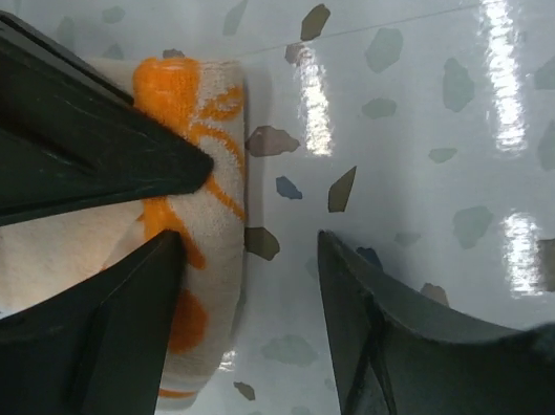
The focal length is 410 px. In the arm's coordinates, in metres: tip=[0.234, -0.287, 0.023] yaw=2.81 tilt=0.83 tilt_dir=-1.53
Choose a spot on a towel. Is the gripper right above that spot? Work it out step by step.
Towel: pixel (12, 266)
Where the gripper would land: (261, 233)
Error right in the image ≈ -0.125 m
Error up in the image ≈ -0.025 m
Image right, in the arm's axes = (cos(yaw), sin(yaw)) = (cos(2.81), sin(2.81)) = (-0.946, 0.326)
Image up, in the arm's axes = (-sin(yaw), cos(yaw)) = (-0.326, -0.946)
Move = error right * image right + error up * image up = -0.125 * (-0.946, 0.326) + (-0.025) * (-0.326, -0.946) = (0.126, -0.017) m
Goal = tip + move = (0.234, -0.287) + (0.126, -0.017) = (0.360, -0.304) m
Length of the move = sqrt(0.126^2 + (-0.017)^2) = 0.127 m
Lined up (within 0.02 m)? 0.127 >= 0.02, so no
